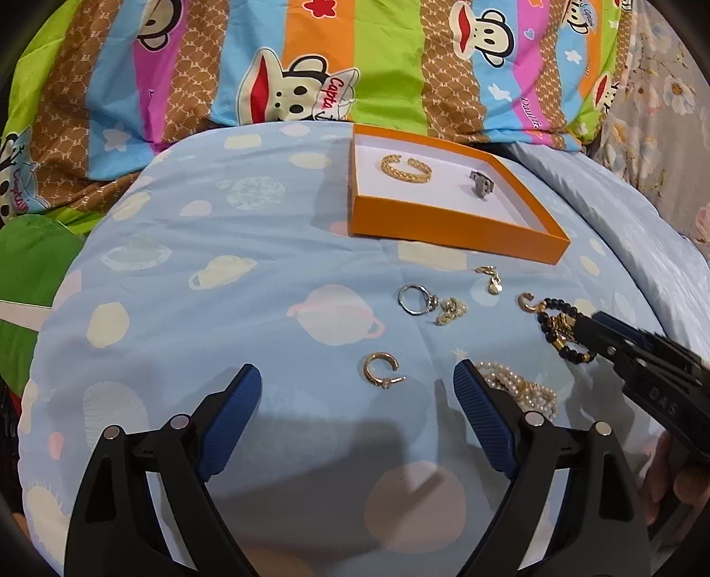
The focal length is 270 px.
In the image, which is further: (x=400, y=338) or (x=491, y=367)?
(x=400, y=338)

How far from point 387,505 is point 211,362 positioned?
0.107 m

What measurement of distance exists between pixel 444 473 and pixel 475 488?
0.019m

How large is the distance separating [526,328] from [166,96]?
63.9 centimetres

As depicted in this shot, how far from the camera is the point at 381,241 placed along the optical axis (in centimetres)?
19.7

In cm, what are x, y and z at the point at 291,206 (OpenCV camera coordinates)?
(-5.2, -6.8, 21.3)

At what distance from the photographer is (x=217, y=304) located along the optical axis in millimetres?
142

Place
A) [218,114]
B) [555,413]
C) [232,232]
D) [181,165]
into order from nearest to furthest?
1. [555,413]
2. [232,232]
3. [181,165]
4. [218,114]

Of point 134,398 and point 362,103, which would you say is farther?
point 362,103

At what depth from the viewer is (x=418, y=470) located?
0.101 m

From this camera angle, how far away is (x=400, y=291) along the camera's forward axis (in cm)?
16.7

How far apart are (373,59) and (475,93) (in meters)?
0.233

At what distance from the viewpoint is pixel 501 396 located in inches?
3.21

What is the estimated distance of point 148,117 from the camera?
0.325m

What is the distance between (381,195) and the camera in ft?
0.795

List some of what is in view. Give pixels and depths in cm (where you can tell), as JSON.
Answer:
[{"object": "pearl bracelet", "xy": [519, 386]}, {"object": "green cushion", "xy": [31, 262]}, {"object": "silver ring", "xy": [415, 300]}, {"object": "orange tray", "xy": [448, 224], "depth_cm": 18.9}, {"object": "bright striped monkey-print quilt", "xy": [311, 67], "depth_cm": 35.8}]

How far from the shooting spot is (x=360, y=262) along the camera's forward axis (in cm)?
17.9

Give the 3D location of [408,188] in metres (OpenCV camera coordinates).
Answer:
(0.055, -0.102, 0.261)
